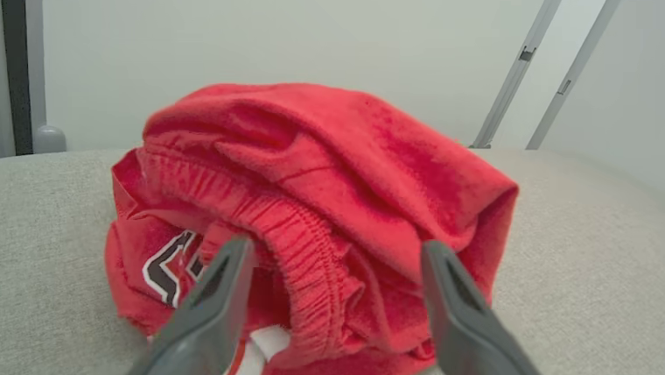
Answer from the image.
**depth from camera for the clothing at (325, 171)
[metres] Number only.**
0.139

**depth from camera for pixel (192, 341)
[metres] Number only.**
0.074

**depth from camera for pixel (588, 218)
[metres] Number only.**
0.487

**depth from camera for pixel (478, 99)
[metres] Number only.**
1.141

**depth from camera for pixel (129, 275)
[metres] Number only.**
0.191

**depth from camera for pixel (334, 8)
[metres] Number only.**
0.766

